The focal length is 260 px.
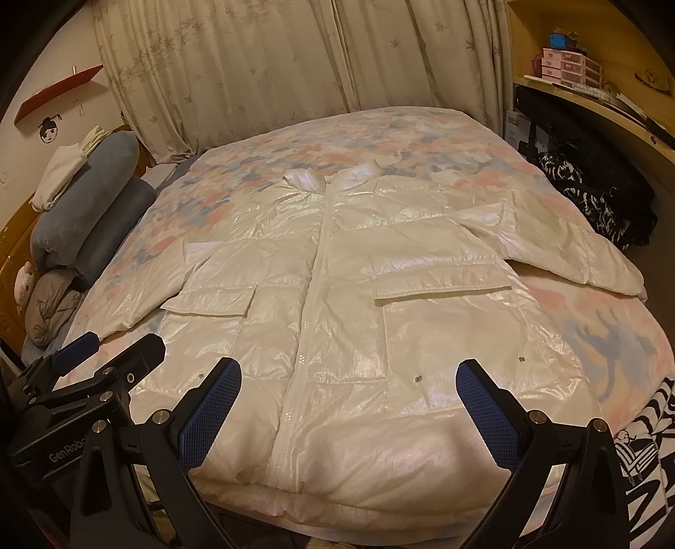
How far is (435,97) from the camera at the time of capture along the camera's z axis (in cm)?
121.1

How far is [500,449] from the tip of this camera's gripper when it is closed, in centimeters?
8.7

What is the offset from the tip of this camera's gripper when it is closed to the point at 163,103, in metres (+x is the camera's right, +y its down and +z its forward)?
(-1.297, -1.361, 1.062)

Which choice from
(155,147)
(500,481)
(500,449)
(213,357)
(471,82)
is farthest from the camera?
(155,147)

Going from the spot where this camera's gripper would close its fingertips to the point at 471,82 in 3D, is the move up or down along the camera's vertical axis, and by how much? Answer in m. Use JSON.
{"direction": "up", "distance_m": 1.171}

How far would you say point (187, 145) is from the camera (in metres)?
1.474

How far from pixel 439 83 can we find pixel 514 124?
0.512m

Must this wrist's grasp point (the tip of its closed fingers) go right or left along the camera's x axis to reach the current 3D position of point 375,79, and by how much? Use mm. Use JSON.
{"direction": "right", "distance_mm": 195}

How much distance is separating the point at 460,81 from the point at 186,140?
189.1 centimetres

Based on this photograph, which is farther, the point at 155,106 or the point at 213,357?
the point at 155,106

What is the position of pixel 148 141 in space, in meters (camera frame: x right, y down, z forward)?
(-1.535, -1.139, 1.385)

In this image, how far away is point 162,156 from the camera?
1497mm

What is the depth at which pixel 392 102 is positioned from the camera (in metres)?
1.268

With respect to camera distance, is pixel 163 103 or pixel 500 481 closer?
pixel 500 481

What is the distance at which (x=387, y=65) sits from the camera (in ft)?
3.578

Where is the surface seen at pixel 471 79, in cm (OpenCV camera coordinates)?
(72.1, -114.7, 96.7)

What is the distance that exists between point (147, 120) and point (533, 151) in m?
2.625

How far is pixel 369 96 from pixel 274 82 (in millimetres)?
589

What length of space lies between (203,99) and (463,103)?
1.665 meters

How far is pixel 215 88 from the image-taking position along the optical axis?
1.188 m

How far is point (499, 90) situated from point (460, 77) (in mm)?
248

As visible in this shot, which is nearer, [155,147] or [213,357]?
[213,357]

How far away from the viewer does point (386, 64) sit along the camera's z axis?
42.77 inches

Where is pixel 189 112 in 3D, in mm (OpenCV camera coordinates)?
(-1081, -1226, 1297)

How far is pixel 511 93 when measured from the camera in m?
0.961

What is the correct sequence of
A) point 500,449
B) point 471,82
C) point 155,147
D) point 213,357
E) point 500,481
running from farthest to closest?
point 155,147 > point 471,82 > point 213,357 > point 500,481 > point 500,449

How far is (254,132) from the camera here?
1.447 m
